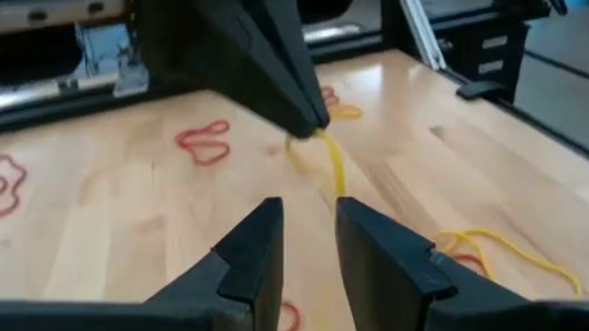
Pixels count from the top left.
Query: Please tell me the depth of the point at (324, 52) as seen from the camera.
Result: 0.648 m from the camera.
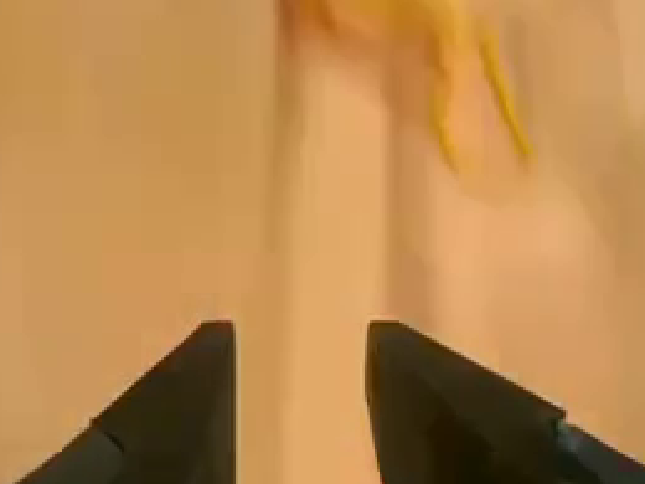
Query: Please tell me the depth of the point at (413, 433) as seen from the camera.
Result: 0.088 m from the camera.
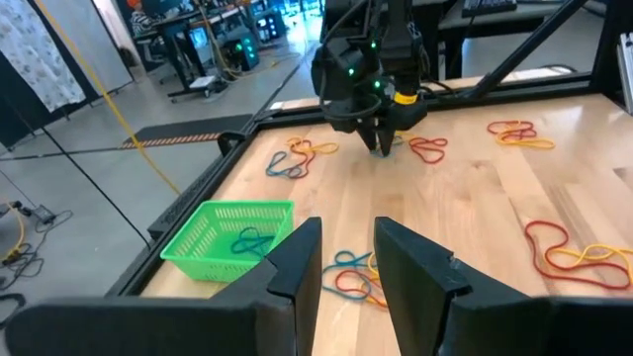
Query: Please tell me the depth of the point at (262, 218) as seen from the camera.
Result: 0.466 m from the camera.
